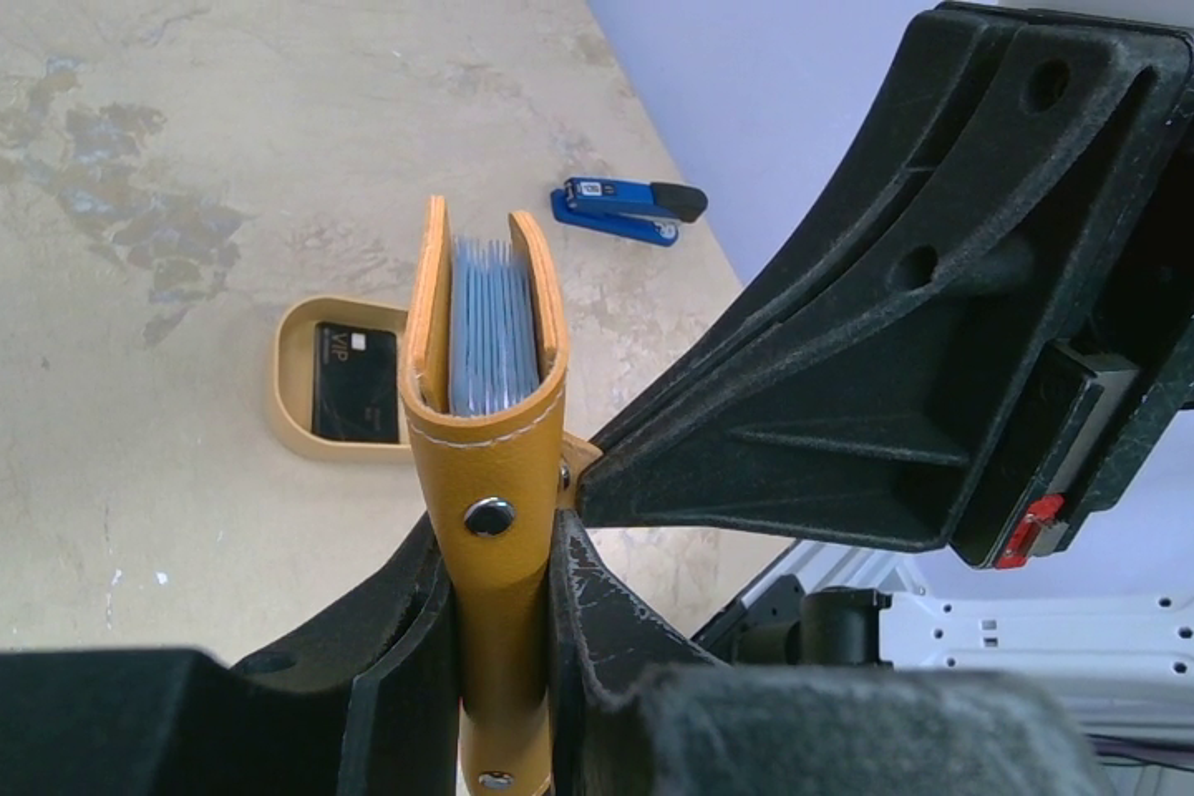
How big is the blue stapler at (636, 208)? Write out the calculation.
Physical span: about 14.4 cm
Endpoints: (553, 191), (695, 220)
Span in pixels = sqrt((695 - 553)^2 + (220 - 191)^2) = 145 px
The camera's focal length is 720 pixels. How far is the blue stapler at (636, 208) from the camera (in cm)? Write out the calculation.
Distance from the camera = focal length * physical span / span in pixels = 720 * 14.4 / 145 = 71.5 cm
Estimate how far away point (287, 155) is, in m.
0.524
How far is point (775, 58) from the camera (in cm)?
69.6
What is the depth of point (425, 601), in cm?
9.2
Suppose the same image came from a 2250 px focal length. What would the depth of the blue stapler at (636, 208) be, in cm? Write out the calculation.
Distance from the camera = focal length * physical span / span in pixels = 2250 * 14.4 / 145 = 223.4 cm
